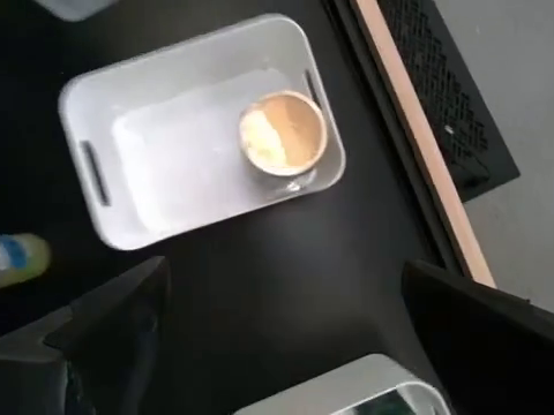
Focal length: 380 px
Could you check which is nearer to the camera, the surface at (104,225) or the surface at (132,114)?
the surface at (104,225)
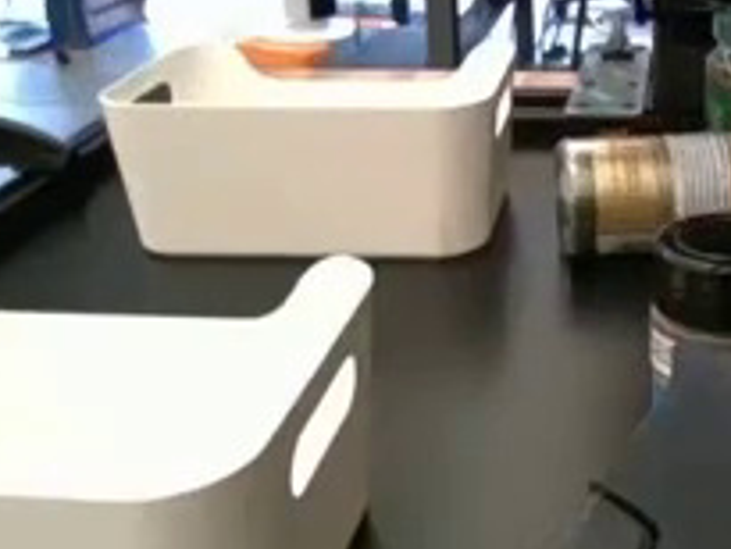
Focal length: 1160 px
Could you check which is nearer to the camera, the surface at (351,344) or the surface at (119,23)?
the surface at (351,344)
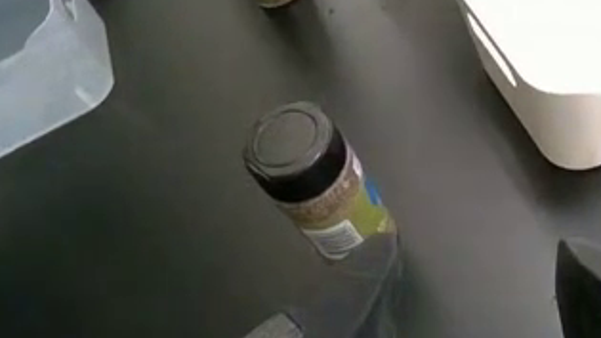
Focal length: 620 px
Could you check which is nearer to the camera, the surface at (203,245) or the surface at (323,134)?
the surface at (323,134)
